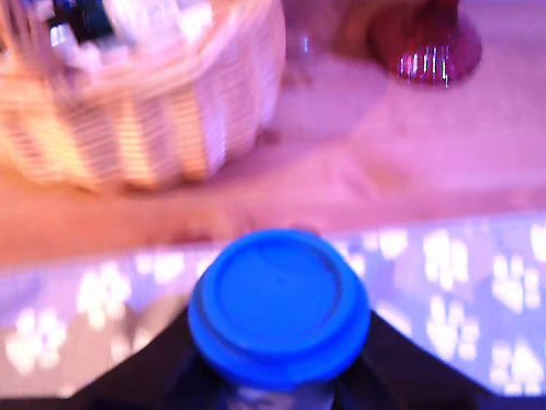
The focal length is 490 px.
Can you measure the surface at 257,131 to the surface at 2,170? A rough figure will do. ~18 cm
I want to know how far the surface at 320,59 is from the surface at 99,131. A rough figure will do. ~21 cm
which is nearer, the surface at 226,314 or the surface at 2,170 the surface at 226,314
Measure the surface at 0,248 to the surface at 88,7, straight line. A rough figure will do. ~17 cm
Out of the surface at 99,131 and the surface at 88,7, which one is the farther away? the surface at 88,7
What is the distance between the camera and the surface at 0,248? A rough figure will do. ~31 cm
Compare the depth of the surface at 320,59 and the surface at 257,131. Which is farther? the surface at 320,59
